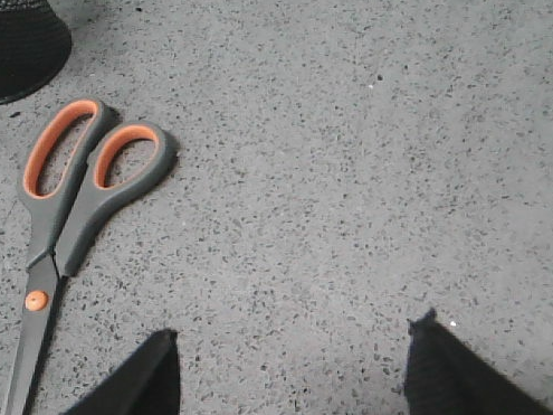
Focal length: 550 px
Prompt: Before grasping the scissors at (70, 214), should you move the gripper right? Write 1 for yes and 0 for no.
Response: 0

Prompt: In the direction the gripper is pointing, how far off is the scissors at (70, 214) (cm)? Reply in plain English.
Response: Still 16.6 centimetres.

